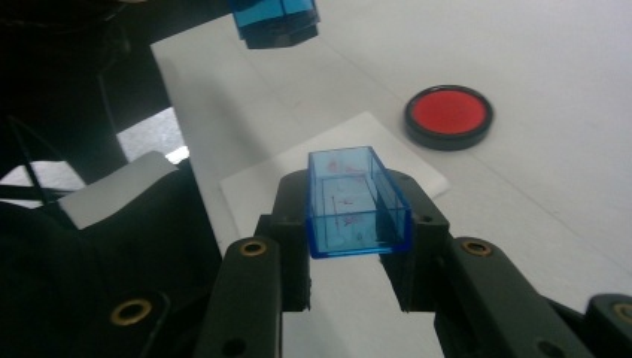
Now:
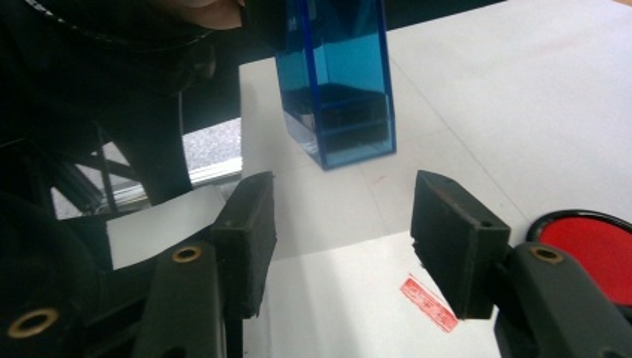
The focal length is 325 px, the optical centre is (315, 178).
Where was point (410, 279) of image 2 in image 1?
hidden
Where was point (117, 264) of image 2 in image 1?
[80, 226]
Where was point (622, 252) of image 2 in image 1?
[461, 105]
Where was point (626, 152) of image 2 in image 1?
[465, 48]
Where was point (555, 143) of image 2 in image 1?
[420, 52]
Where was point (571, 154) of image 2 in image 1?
[431, 56]
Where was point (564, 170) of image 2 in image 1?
[427, 68]
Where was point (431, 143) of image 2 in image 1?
[332, 71]
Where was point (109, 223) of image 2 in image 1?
[63, 201]
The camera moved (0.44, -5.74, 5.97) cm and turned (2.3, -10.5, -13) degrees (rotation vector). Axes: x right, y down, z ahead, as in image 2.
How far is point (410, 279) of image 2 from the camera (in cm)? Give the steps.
Same point in image 1: hidden, so can't triangulate
Depth ≈ 20.3 cm
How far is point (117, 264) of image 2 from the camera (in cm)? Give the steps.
Same point in image 1: (80, 226)
Lens distortion: small
With the camera's turn undone = (80, 226) rotated by (-2.3, 10.5, 13) degrees = (154, 191)
Shift in y = 191 - 264 = -73 px
Pixels from centre = 191 - 178 = 13 px
Depth = (focal length × move down - pixels from centre × move ahead) / shift = (325 × (-5.74) - 13 × 5.97) / (-73) = (-1865.5 - 77.61) / (-73) = -1943.11 / (-73) = 26.6 cm
